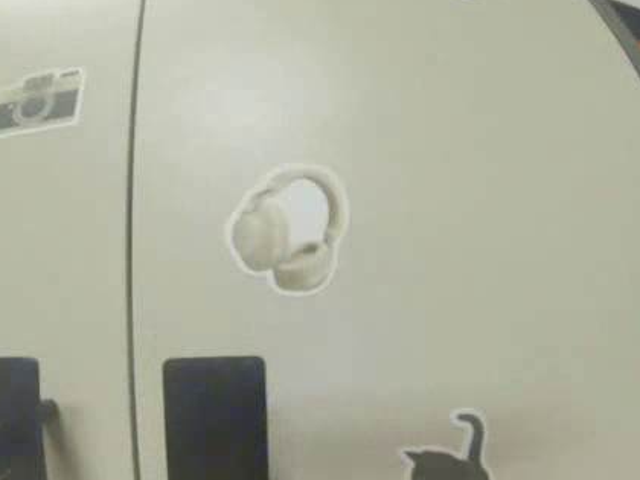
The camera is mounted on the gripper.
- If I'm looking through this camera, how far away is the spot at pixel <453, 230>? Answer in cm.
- 18.2 cm
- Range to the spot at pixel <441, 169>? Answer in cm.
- 18.9 cm
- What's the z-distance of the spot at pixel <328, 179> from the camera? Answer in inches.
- 7.3 in
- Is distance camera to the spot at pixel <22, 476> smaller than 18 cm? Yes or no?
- yes
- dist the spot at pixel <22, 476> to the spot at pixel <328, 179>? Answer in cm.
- 15.9 cm
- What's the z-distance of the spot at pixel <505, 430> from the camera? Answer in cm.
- 16.2 cm
